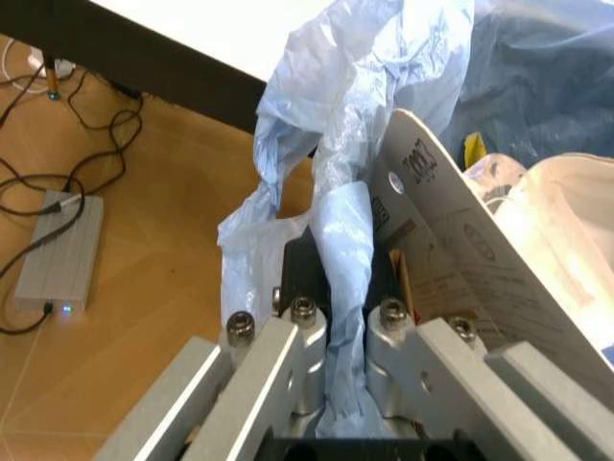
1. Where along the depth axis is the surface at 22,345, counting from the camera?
69.1 centimeters
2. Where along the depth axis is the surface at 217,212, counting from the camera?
106.8 centimeters
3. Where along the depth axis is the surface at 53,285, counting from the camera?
73.3 centimeters
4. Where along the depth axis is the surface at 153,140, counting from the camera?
111.0 centimeters
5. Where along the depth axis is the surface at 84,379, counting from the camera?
70.6 centimeters
